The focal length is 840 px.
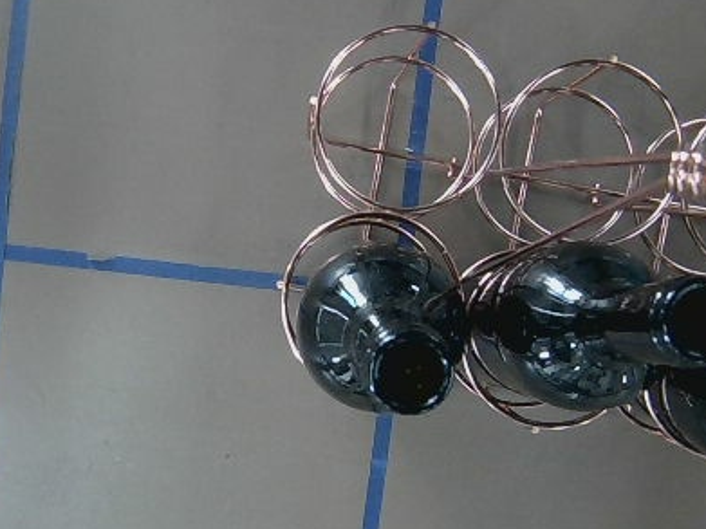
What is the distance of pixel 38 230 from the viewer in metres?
0.50

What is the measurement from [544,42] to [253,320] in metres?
0.24

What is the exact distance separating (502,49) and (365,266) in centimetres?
22.9

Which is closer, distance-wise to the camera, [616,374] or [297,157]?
[616,374]

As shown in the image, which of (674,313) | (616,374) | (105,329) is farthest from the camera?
(105,329)

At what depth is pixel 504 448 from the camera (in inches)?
20.26

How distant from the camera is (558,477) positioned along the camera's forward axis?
51.6 cm

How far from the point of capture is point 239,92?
0.51 metres

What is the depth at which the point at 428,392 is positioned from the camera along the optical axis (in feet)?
0.84

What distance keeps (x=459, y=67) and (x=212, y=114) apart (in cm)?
15.0

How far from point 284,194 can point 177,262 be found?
76 mm

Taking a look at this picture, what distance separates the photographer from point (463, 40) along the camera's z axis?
1.686 ft

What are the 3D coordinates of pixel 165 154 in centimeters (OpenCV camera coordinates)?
(-11.2, -6.6, 50.3)

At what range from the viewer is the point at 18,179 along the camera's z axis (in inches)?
19.58

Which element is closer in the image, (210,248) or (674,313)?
(674,313)

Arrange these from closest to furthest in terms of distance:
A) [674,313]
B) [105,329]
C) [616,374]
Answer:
[674,313]
[616,374]
[105,329]

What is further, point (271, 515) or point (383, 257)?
point (271, 515)

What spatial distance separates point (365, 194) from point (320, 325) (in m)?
0.18

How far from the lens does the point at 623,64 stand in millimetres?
502

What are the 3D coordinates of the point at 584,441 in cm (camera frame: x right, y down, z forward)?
(14.1, 10.9, 51.7)

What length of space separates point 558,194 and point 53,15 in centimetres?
32.0

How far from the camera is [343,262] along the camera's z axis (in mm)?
350

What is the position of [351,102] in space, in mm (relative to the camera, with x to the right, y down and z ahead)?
(-1, -97, 510)
